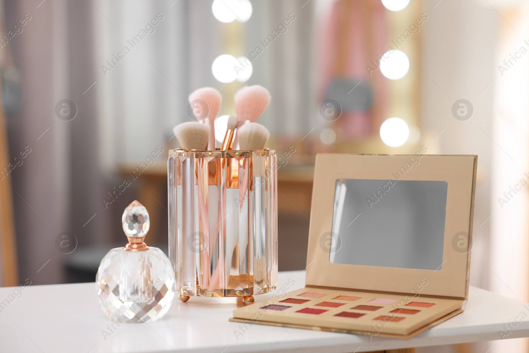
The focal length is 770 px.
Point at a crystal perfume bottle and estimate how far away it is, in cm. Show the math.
Pixel: (135, 274)
Opposite edges: (135, 200), (135, 322)
Apparent size = 322 - 200 = 122 px
Actual size: about 10.0 cm
Distance from the camera = focal length * actual size / apparent size = 770 * 10.0 / 122 = 63.1 cm
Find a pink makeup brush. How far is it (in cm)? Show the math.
Pixel: (250, 106)
Opposite edges: (233, 149), (259, 85)
Apparent size = sqrt((259 - 233)^2 + (149 - 85)^2) = 69 px
Actual size: about 6.3 cm
Distance from the camera = focal length * actual size / apparent size = 770 * 6.3 / 69 = 70.3 cm
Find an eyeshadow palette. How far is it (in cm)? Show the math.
Pixel: (382, 247)
Opposite edges: (276, 325), (475, 158)
Apparent size = sqrt((475 - 276)^2 + (325 - 158)^2) = 260 px
Actual size: about 23.6 cm
Distance from the camera = focal length * actual size / apparent size = 770 * 23.6 / 260 = 69.9 cm
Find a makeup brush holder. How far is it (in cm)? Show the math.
Pixel: (223, 222)
Opposite edges: (219, 150), (225, 296)
Apparent size = sqrt((225 - 219)^2 + (296 - 150)^2) = 146 px
Actual size: about 12.9 cm
Distance from the camera = focal length * actual size / apparent size = 770 * 12.9 / 146 = 68.0 cm
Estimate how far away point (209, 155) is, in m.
0.68
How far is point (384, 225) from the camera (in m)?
0.72
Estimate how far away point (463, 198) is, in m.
0.69
